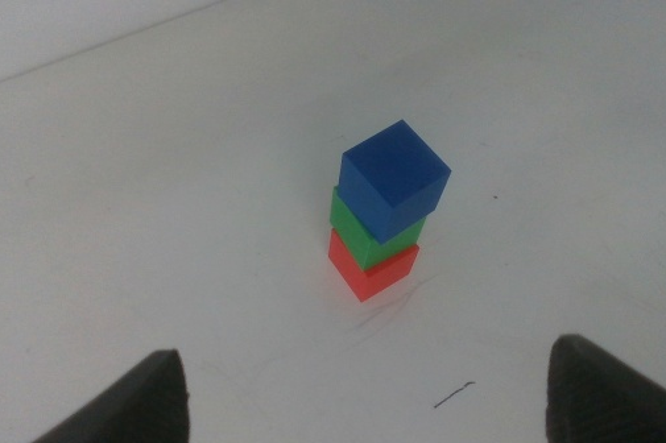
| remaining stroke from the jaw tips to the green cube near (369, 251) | 28.3 centimetres |
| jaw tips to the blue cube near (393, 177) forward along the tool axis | 25.8 centimetres |
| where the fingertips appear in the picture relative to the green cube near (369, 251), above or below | below |
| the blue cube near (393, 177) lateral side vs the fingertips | right |
